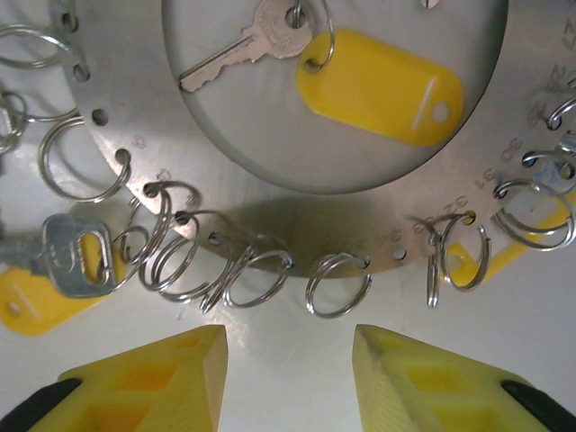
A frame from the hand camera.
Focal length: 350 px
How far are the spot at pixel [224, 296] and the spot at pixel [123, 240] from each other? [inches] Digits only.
1.4

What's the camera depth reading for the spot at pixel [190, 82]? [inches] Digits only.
3.7

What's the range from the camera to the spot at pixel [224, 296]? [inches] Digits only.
4.5

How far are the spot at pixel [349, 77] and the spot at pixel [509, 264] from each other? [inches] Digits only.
3.3

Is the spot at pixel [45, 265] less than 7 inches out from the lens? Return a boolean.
true

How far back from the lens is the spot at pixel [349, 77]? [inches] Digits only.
3.7

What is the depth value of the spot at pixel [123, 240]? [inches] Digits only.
4.1

